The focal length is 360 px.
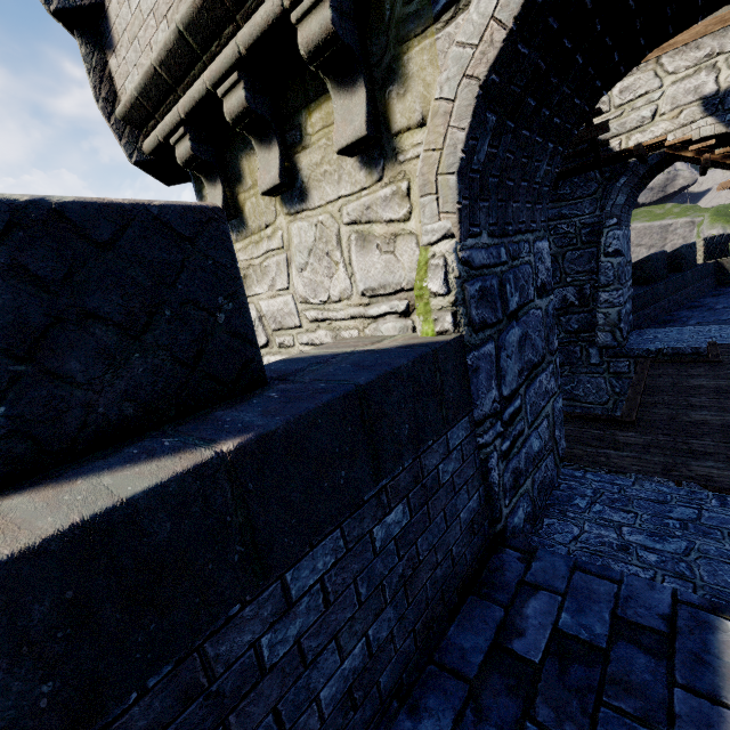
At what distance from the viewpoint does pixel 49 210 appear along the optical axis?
1.37 meters

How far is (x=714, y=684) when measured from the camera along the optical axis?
173 centimetres

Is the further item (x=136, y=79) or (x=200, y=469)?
(x=136, y=79)

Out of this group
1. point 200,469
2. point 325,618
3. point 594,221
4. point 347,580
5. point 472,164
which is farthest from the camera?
point 594,221

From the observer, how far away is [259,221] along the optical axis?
376 centimetres

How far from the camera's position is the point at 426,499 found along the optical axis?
216 cm

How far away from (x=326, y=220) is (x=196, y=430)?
2.31 meters

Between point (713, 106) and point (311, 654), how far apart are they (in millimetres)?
10525

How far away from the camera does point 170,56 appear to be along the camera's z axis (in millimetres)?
3133

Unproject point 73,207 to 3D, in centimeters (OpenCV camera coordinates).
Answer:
(-113, -61, 142)

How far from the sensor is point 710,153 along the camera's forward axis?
6230mm

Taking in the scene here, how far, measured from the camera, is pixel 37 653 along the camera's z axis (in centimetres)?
86

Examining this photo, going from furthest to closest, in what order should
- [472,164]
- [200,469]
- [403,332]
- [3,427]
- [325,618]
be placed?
[403,332], [472,164], [325,618], [3,427], [200,469]

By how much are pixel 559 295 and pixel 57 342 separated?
10196 millimetres

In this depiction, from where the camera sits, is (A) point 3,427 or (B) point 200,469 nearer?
(B) point 200,469

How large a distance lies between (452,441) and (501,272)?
1463 mm

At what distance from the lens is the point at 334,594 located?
5.24ft

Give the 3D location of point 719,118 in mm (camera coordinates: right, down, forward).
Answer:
(6584, -4591, 6785)

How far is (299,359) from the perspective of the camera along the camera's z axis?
8.85ft

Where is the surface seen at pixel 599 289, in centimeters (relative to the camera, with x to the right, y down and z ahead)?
(554, -179, 862)

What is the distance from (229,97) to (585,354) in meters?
9.49

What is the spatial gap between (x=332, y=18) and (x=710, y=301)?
50.8 ft

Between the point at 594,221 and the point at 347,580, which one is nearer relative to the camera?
the point at 347,580
